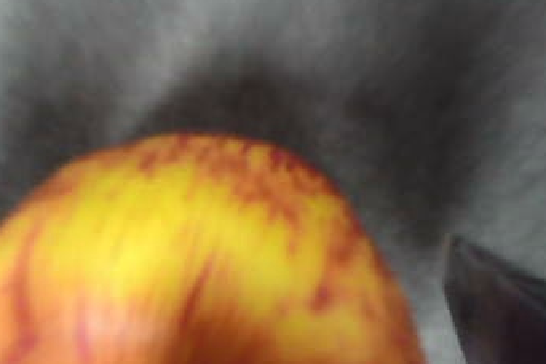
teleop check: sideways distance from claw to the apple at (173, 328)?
3 mm to the left

